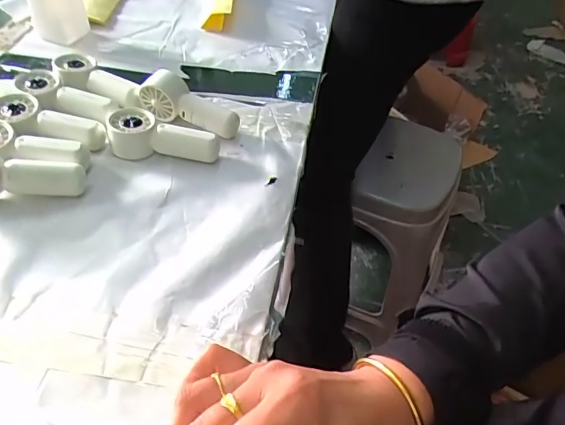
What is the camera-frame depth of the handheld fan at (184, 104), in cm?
51.2
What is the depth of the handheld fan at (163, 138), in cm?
48.4
